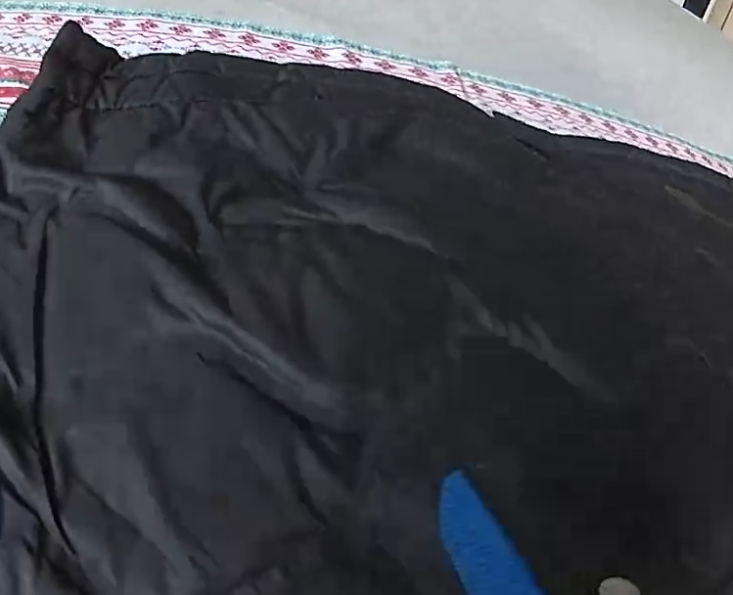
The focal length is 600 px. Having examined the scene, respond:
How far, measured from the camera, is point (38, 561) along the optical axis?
125mm

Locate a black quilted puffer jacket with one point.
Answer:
(389,332)

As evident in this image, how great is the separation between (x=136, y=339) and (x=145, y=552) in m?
0.063

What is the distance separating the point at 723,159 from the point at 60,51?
2.517 ft

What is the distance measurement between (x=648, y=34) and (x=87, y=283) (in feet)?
3.572

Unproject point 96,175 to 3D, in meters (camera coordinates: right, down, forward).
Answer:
(-0.094, -0.045, 0.195)

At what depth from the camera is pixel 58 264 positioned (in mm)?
171

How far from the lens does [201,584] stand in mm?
134

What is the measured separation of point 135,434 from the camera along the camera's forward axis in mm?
150

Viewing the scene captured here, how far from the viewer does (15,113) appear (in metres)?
0.207

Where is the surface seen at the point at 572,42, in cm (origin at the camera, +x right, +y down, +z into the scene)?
(30.0, -34.5, 74.9)

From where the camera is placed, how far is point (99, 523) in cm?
13.5

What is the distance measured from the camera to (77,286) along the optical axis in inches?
6.63

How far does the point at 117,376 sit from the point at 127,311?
2.1 centimetres

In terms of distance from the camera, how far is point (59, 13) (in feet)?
1.353

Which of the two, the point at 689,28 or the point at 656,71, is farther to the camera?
the point at 689,28
